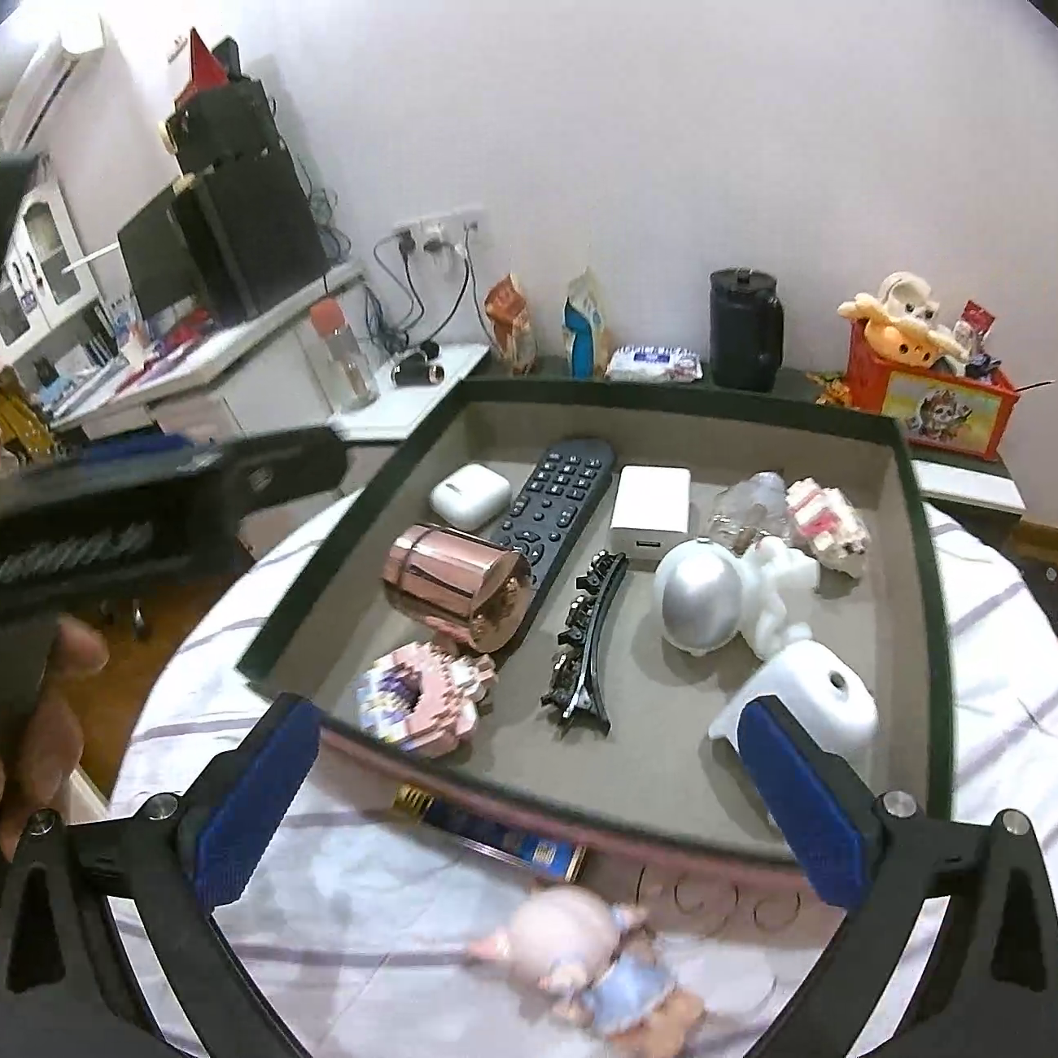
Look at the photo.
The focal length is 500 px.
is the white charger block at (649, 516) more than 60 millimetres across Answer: no
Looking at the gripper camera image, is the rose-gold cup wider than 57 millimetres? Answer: no
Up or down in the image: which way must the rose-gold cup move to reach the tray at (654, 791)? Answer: down
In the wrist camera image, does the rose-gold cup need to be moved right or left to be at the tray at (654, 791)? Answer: right
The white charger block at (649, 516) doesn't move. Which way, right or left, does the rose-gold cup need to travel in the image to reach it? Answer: right
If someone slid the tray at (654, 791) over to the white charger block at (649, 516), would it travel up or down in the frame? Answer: up
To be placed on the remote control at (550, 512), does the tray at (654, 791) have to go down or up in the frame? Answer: up
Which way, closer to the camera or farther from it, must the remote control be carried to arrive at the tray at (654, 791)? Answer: closer
